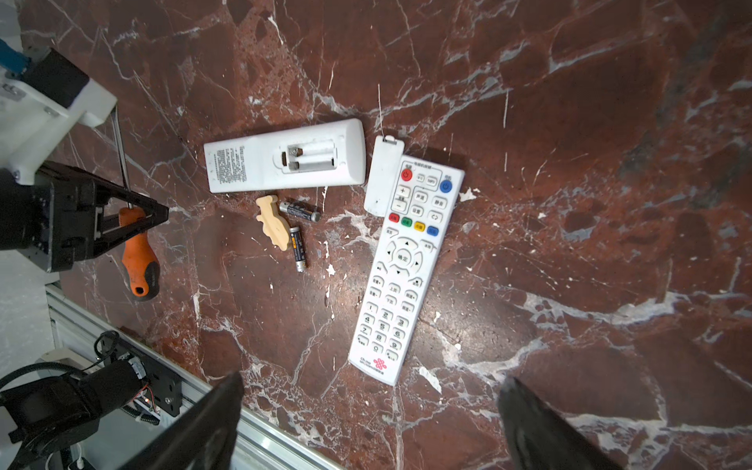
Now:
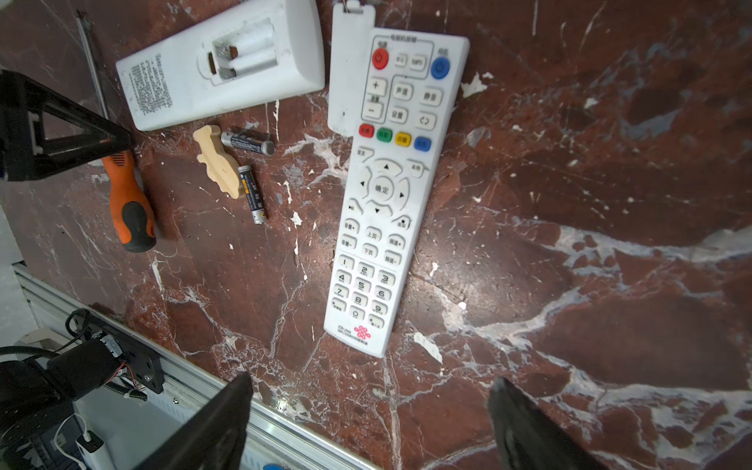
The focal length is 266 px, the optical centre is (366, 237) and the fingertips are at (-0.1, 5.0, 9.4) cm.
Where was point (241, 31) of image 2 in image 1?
[309, 142]
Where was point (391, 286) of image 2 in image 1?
[405, 328]
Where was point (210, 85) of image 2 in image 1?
[280, 173]
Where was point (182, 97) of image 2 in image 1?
[256, 177]
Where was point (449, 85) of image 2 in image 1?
[451, 197]
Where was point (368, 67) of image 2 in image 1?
[398, 178]
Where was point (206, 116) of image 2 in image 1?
[269, 189]
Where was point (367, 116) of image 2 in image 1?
[395, 208]
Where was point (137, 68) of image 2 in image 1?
[222, 151]
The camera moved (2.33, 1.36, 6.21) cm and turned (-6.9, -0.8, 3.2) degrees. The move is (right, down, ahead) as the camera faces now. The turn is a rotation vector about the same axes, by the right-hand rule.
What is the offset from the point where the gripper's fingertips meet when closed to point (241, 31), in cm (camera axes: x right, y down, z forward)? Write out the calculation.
In image 1: (309, 142)
Lens distortion: small
With the camera's turn undone = (309, 142) rotated by (6.9, 0.8, -3.2) degrees = (304, 108)
Parallax in y = 108 − 31 = 77 px
Pixels from centre = 108 − 237 = -129 px
Depth = (focal length × move down − pixels from centre × move ahead) / parallax = (266 × 1.36 − (-129) × 6.21) / 77 = (361.76 − (-801.09)) / 77 = 1162.85 / 77 = 15.1 cm
Right of the camera ≈ -7.1 cm
Down from the camera ≈ -11.0 cm
From the fingertips = (right, down, depth) − fingertips = (-7.1, -11.0, 15.1) − (-0.1, 5.0, 9.4) = (-7.0, -16.0, 5.7) cm
Between the fingers? no
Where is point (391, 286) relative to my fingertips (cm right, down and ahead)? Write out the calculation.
In image 1: (405, 328)
Lens distortion: small
With the camera's turn undone = (405, 328) rotated by (6.9, 0.8, -3.2) degrees = (411, 291)
Parallax in x = 411 − 391 = 20 px
Pixels from centre = 411 − 366 = 45 px
Depth = (focal length × move right − pixels from centre × move ahead) / parallax = (266 × 2.33 − 45 × 6.21) / 20 = (619.78 − 279.45) / 20 = 340.33 / 20 = 17.0 cm
Right of the camera = (x − centre x) × depth / focal length = (391 − 366) × 17.0 / 266 = 1.6 cm
Down from the camera = (y − centre y) × depth / focal length = (286 − 237) × 17.0 / 266 = 3.1 cm
From the fingertips = (right, down, depth) − fingertips = (1.6, 3.1, 17.0) − (-0.1, 5.0, 9.4) = (1.7, -1.9, 7.6) cm
Between the fingers? no
